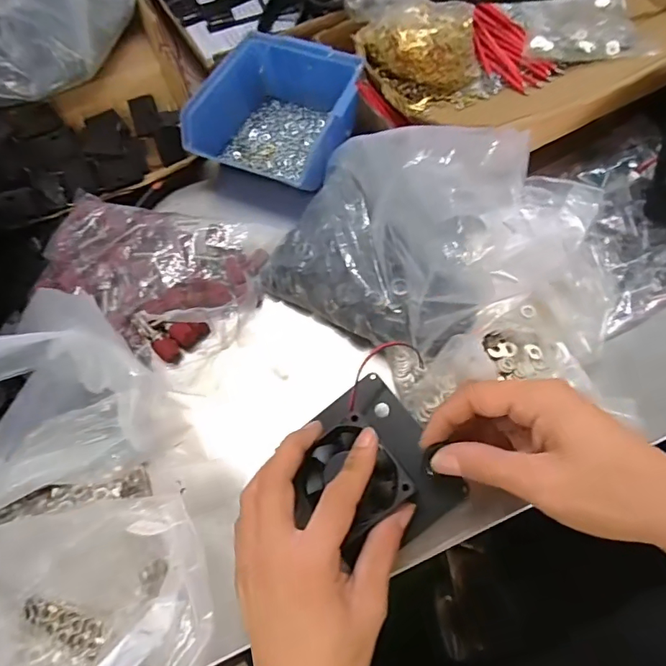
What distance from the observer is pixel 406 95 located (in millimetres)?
464

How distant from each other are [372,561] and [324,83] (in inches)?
16.00

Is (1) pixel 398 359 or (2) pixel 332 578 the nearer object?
(2) pixel 332 578

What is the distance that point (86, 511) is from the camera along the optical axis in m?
0.295

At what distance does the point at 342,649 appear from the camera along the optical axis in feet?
0.777

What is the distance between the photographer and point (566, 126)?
367 millimetres

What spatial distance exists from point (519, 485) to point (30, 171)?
45.9cm

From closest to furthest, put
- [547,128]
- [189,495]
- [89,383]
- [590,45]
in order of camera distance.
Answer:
[89,383]
[189,495]
[547,128]
[590,45]

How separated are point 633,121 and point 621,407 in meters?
0.289

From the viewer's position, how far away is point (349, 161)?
37.8cm

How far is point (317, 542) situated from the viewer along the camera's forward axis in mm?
250

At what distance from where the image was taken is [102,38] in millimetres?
410

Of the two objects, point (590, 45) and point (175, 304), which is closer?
point (175, 304)

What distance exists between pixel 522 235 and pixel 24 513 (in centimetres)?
34.1

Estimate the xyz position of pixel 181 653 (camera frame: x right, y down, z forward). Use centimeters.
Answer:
(-8.1, 17.1, 24.9)

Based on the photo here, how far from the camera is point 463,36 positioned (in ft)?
1.440

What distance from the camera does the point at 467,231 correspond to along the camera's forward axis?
0.228 meters

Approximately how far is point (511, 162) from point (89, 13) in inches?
14.51

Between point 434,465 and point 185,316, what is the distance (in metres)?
0.217

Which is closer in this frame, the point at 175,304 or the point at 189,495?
the point at 189,495

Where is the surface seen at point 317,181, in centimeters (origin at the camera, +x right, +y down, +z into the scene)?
(-1.3, -12.9, 39.9)

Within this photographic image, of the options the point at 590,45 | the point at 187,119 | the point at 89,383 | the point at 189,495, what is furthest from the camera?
the point at 590,45

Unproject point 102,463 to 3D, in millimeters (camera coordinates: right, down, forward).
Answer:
(-136, 77, 277)
